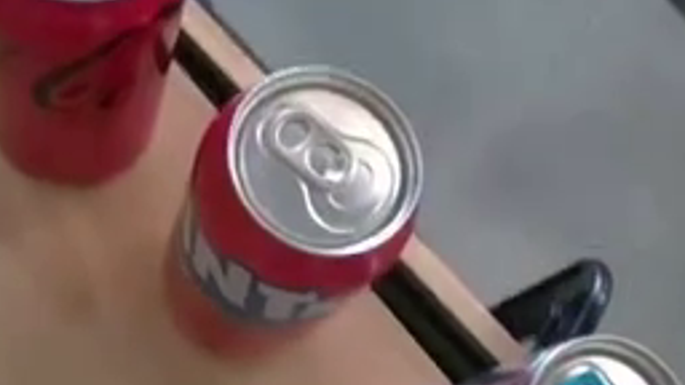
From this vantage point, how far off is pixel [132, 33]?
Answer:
approx. 0.25 m
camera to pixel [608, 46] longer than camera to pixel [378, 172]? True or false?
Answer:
true
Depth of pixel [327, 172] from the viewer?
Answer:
approx. 0.24 m
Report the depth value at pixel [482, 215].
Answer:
approx. 1.45 m
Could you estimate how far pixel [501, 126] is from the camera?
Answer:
approx. 1.53 m
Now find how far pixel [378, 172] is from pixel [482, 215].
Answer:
approx. 1.24 m
